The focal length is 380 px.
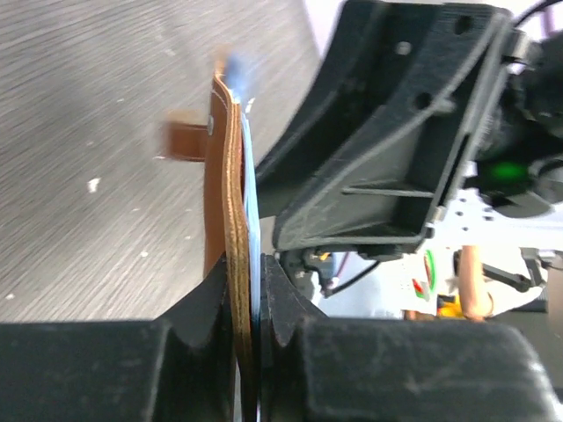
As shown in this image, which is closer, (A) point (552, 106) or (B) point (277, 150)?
(B) point (277, 150)

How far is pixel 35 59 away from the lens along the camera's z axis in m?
0.21

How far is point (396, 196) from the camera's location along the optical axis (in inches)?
7.07

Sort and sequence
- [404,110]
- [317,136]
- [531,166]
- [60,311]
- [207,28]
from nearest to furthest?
1. [404,110]
2. [317,136]
3. [60,311]
4. [531,166]
5. [207,28]

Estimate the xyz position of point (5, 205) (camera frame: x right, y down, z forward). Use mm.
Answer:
(-146, -3, 189)

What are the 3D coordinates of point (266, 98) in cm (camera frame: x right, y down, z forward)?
(-2.0, -13.7, 46.3)

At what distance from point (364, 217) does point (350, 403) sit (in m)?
0.15

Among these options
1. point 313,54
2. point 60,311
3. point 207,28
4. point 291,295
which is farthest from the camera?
point 313,54

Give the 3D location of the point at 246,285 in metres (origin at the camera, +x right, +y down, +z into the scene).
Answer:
(-0.009, 0.019, 0.096)

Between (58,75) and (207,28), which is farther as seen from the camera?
(207,28)

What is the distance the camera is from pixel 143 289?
267 millimetres

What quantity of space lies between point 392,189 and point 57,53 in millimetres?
213

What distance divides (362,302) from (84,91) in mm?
577

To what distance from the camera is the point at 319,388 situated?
0.104ft

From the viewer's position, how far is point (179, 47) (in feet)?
1.07

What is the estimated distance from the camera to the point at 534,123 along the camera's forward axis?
229 mm

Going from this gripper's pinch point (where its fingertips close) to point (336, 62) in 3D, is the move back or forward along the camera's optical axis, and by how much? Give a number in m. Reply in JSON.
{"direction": "forward", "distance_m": 0.033}

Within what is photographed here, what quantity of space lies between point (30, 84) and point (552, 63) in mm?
284

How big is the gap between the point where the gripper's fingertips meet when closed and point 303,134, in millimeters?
63

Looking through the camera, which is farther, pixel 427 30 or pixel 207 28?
pixel 207 28

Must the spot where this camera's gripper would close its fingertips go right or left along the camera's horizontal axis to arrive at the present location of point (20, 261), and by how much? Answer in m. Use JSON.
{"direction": "left", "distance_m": 0.126}

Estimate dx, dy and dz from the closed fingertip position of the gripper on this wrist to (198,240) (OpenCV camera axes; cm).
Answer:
(-5.8, 0.7, 17.7)

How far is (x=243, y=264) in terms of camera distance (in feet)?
0.32

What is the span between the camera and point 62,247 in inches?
8.47

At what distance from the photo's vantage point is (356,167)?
0.15 m

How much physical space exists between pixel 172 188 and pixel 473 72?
223 mm

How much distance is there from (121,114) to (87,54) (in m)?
0.04
